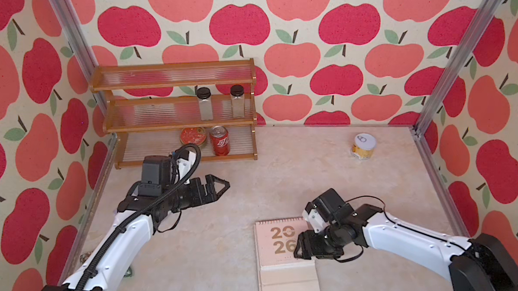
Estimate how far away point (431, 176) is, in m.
1.106
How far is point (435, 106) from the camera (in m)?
1.161
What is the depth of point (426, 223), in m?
0.976
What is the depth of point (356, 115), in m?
1.237
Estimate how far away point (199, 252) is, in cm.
91.6
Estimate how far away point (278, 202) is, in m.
1.017
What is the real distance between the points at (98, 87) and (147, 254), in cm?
50.9
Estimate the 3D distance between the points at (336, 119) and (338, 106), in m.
0.066
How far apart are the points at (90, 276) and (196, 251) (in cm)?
48.3
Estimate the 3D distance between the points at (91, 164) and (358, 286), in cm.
91.2
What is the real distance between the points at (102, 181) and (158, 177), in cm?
58.1
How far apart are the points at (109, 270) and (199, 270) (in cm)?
44.1
